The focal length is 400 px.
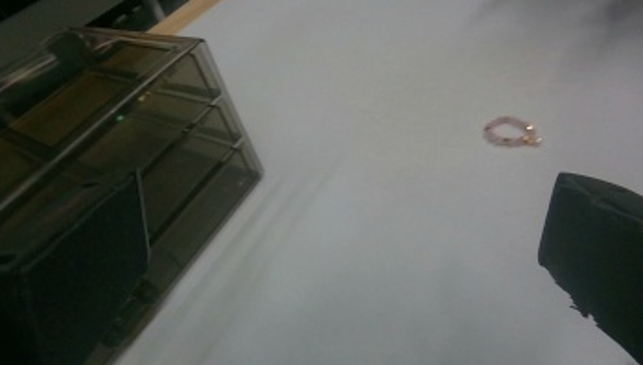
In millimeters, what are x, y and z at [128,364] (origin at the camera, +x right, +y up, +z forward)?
(-101, -94, 206)

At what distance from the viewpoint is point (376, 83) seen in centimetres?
31.5

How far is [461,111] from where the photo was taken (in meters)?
0.28

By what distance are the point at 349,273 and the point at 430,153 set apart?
96 mm

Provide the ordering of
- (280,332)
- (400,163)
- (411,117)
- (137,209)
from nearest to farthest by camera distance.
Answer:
(137,209), (280,332), (400,163), (411,117)

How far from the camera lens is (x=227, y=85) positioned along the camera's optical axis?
0.35m

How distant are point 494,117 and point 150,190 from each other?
8.57 inches

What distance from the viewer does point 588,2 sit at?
32.8 cm

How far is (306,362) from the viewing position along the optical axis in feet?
0.63

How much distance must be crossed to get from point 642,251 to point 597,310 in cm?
1.6

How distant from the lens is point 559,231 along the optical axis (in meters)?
0.09

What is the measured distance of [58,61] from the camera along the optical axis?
0.832 ft

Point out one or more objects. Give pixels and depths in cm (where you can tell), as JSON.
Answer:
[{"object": "box", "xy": [72, 161], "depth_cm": 16.3}, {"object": "ring", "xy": [511, 131]}]

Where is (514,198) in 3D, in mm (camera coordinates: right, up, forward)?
(107, -9, 226)

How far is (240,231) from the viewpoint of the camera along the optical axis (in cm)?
24.8

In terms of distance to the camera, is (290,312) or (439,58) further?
(439,58)

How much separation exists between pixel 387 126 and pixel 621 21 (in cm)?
20.0

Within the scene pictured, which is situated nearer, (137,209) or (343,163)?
(137,209)
